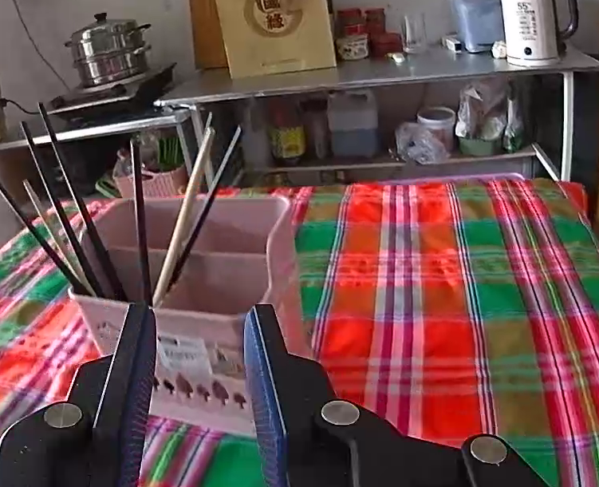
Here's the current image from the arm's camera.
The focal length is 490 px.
Along the camera's viewing axis, the spot at pixel (9, 307) is 49.4 centimetres out.
Along the camera's viewing axis, the spot at pixel (7, 285) is 53.7 centimetres out.
From where the picture was taken, the spot at pixel (250, 417) is about 33.0 centimetres away.
